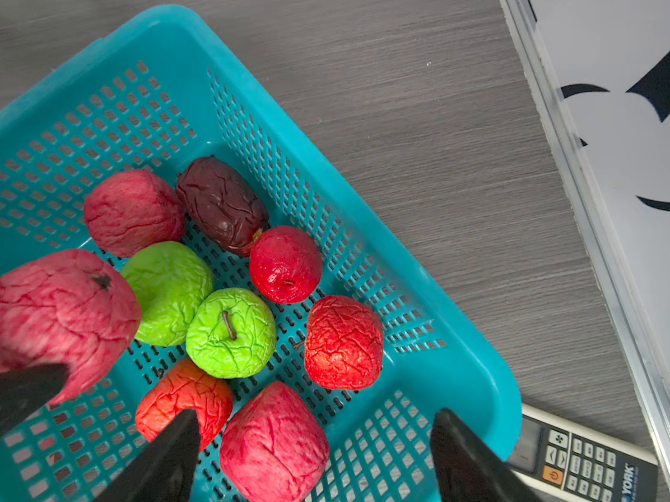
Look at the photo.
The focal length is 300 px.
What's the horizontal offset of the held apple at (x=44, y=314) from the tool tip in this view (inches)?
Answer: 4.6in to the left
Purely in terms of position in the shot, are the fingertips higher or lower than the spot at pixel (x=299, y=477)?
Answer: higher
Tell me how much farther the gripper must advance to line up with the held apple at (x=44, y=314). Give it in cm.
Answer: 3.7cm
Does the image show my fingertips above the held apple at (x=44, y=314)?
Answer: no
